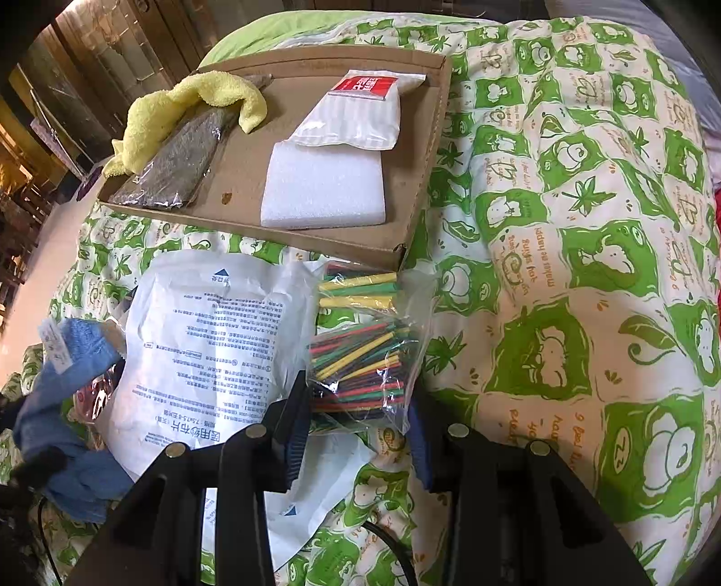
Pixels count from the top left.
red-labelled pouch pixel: column 360, row 117
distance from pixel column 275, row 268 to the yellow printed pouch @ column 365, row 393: not in this picture
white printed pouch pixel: column 215, row 335
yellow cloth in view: true
